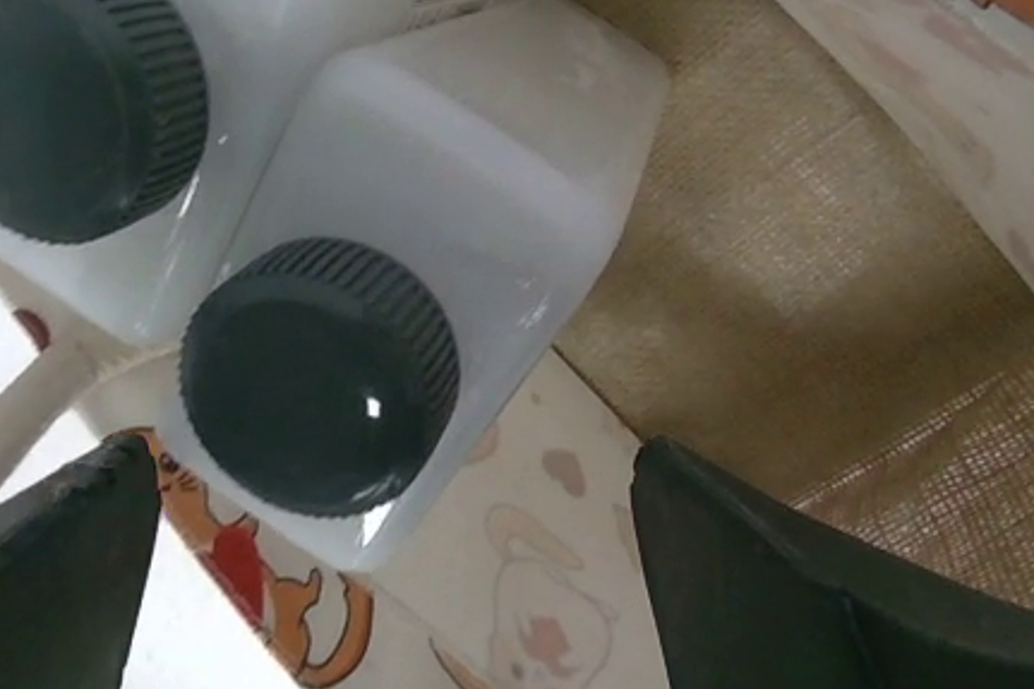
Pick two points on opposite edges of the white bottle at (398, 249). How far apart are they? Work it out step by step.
Actual size ≈ 4.5 cm
Endpoints: (270, 168), (547, 344)
Size in the image = √((547 - 270)² + (344 - 168)²) = 328 px
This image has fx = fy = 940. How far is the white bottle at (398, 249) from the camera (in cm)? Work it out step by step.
Distance from the camera = focal length × actual size / size in the image = 940 × 4.5 / 328 = 12.9 cm
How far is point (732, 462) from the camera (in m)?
0.296
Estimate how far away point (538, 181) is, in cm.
12.1
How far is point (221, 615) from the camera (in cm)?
39.0
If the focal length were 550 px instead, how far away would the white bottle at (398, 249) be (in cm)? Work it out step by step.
Distance from the camera = focal length × actual size / size in the image = 550 × 4.5 / 328 = 7.5 cm
